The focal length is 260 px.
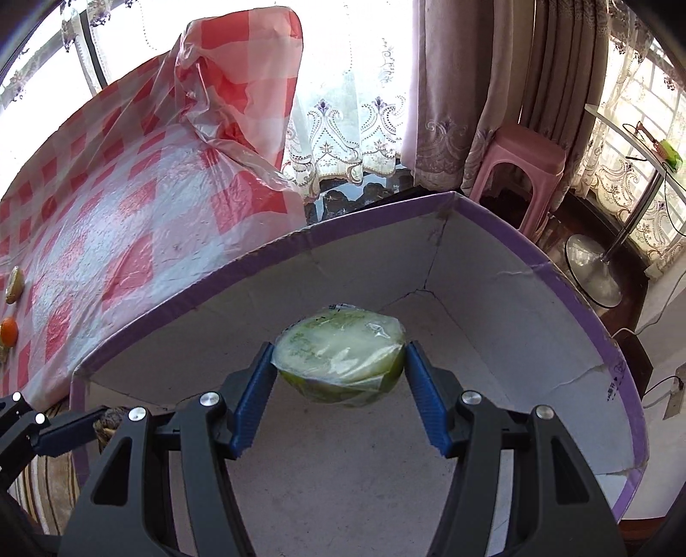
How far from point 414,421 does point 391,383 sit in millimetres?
116

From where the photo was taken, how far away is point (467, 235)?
164mm

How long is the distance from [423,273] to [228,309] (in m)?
0.163

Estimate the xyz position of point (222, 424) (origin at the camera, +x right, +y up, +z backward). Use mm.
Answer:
(-37, -44, -68)

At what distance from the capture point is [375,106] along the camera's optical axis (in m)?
0.803

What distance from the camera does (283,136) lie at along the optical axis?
0.309 metres

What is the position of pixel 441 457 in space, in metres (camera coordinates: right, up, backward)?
(0.078, -0.138, -0.163)

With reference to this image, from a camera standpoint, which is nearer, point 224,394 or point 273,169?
point 224,394

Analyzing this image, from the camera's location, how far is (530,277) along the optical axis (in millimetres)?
135

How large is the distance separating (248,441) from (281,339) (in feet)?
0.180

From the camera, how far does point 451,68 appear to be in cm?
55.4

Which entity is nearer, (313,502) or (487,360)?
(313,502)

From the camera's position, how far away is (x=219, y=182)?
0.633 ft

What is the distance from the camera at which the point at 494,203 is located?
106.1 cm

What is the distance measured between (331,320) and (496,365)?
159mm

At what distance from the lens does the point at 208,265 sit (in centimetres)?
14.3

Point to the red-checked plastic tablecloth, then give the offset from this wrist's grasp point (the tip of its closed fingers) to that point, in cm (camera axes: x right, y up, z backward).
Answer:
(128, 223), offset (-20.5, 9.3, -5.7)

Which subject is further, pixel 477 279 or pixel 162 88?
pixel 162 88
